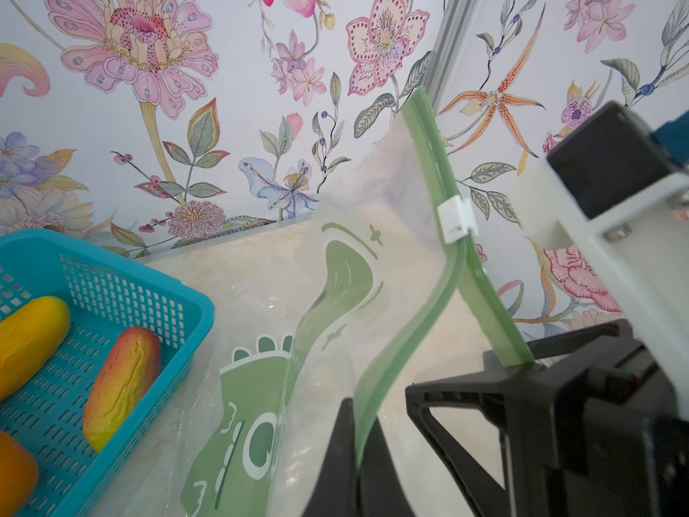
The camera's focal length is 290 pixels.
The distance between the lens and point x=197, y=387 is 0.373m.
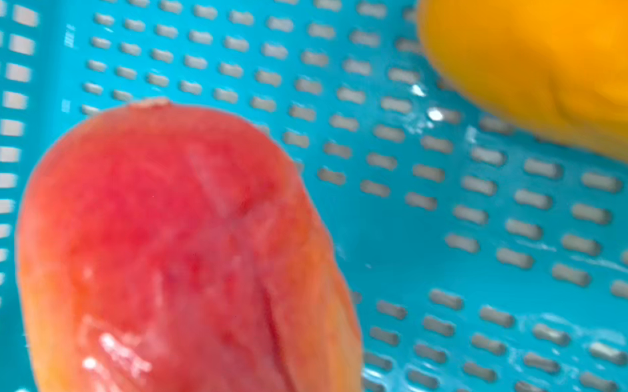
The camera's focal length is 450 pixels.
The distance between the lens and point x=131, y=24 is 0.173m.
